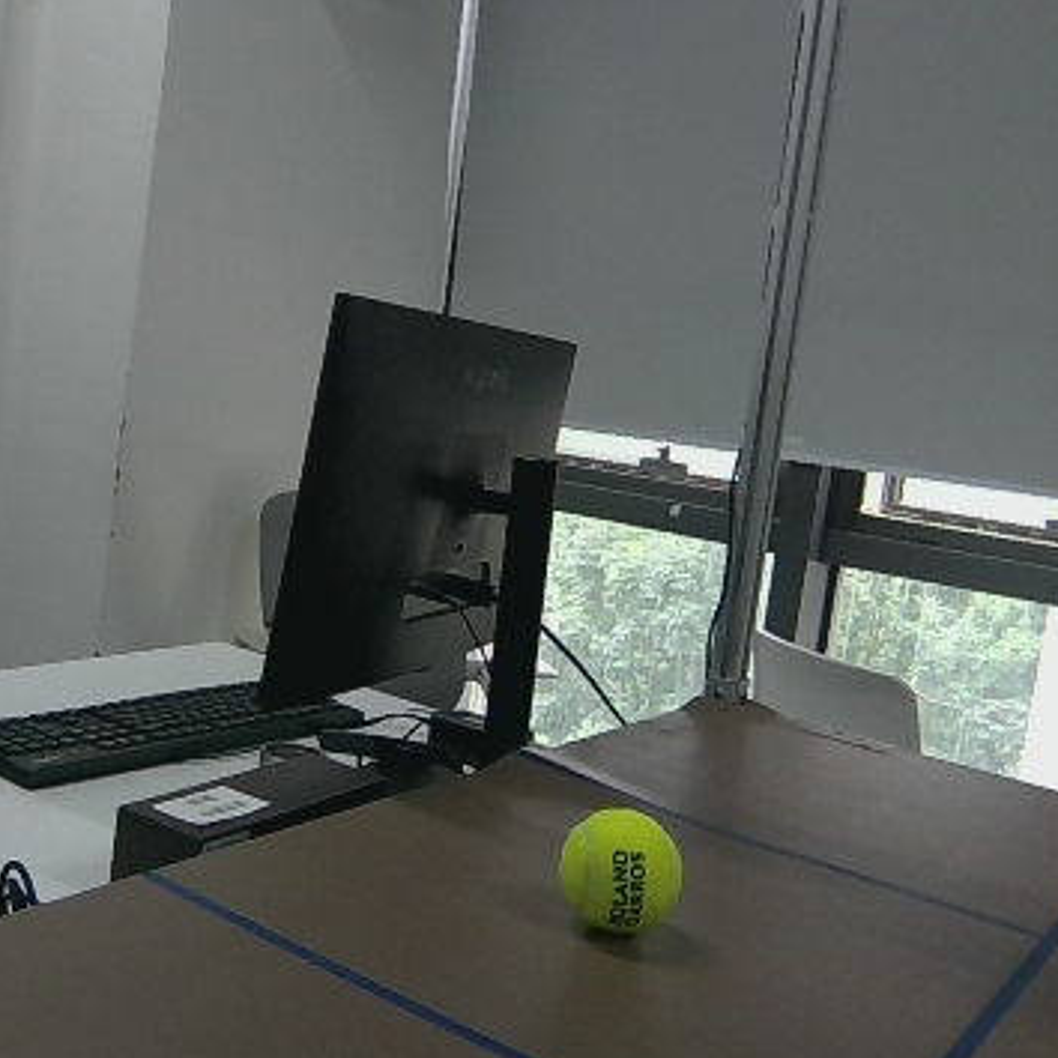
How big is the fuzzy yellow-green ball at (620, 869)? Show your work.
Real span ≈ 6.6 cm
Edges: (593, 814), (648, 924)
Apparent span = √((648 − 593)² + (924 − 814)²) = 123 px
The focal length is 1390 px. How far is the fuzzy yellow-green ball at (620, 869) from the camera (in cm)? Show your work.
Distance from the camera = focal length × real span ÷ apparent span = 1390 × 6.6 ÷ 123 = 74.6 cm
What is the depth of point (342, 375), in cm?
102.7
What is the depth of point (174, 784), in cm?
126.3
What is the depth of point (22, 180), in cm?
256.8
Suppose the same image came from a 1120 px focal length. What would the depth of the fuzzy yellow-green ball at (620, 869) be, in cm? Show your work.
Distance from the camera = focal length × real span ÷ apparent span = 1120 × 6.6 ÷ 123 = 60.1 cm
